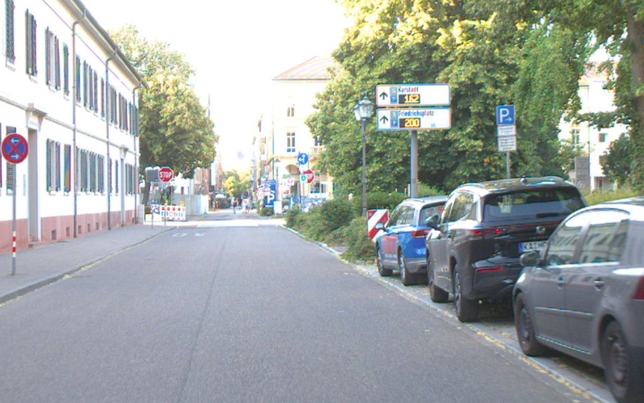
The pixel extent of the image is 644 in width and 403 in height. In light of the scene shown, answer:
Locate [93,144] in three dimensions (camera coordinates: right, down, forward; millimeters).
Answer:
(-9832, -2328, 48827)

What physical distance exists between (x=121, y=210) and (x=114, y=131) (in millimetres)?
4414

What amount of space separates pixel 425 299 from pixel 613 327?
27.4 ft

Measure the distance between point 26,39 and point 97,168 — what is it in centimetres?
1758

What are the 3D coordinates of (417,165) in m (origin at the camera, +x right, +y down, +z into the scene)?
(4.84, -1.74, 58.20)

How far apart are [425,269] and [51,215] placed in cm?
2047

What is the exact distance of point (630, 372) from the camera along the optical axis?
869 cm

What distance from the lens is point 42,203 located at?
3563 cm

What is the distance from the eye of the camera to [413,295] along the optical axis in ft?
58.7

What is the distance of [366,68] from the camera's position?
5995 cm

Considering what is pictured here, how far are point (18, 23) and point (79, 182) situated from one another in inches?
522

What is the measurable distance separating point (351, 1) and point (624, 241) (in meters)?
54.5

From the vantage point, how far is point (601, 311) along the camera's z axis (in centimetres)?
915

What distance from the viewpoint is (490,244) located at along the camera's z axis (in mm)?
13383

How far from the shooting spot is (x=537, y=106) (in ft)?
102

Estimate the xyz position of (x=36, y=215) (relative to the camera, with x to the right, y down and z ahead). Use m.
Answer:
(-8.94, 0.42, 35.40)

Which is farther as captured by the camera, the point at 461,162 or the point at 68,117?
the point at 461,162

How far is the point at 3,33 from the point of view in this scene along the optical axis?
30.0 meters

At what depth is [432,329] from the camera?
13096mm
